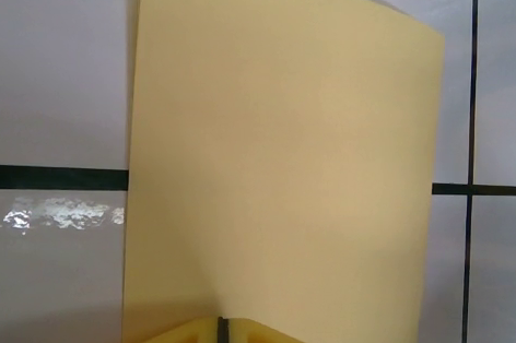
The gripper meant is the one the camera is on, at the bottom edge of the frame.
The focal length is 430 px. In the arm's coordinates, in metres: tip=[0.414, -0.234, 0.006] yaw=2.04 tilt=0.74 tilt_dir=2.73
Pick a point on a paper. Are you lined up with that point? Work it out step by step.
Paper: at (286, 97)
Going straight down, the gripper lands at: (213, 335)
Gap right in the image ≈ 0.021 m
Gap up in the image ≈ 0.055 m
Image right, in the arm's axes = (cos(yaw), sin(yaw)) = (cos(2.04), sin(2.04)) = (-0.452, 0.892)
Image up, in the arm's axes = (-sin(yaw), cos(yaw)) = (-0.892, -0.452)
Move = gap right * image right + gap up * image up = 0.021 * (-0.452, 0.892) + 0.055 * (-0.892, -0.452) = (-0.059, -0.006) m
New position = tip + move = (0.414, -0.234) + (-0.059, -0.006) = (0.355, -0.240) m
Length of the move = sqrt((-0.059)^2 + (-0.006)^2) = 0.059 m
Lined up (within 0.02 m)? 0.059 >= 0.02, so no
